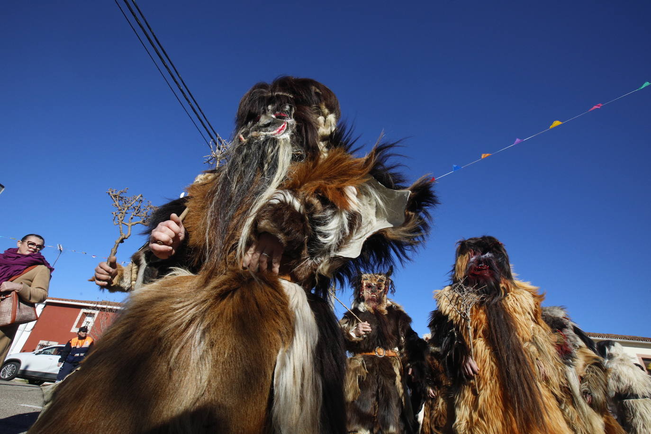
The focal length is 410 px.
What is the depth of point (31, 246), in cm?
287.7
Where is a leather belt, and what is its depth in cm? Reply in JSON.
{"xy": [380, 353], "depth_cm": 314.2}
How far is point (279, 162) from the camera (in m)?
1.375
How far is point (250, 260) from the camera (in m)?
1.292
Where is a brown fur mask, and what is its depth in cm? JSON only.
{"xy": [374, 290], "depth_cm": 345.0}
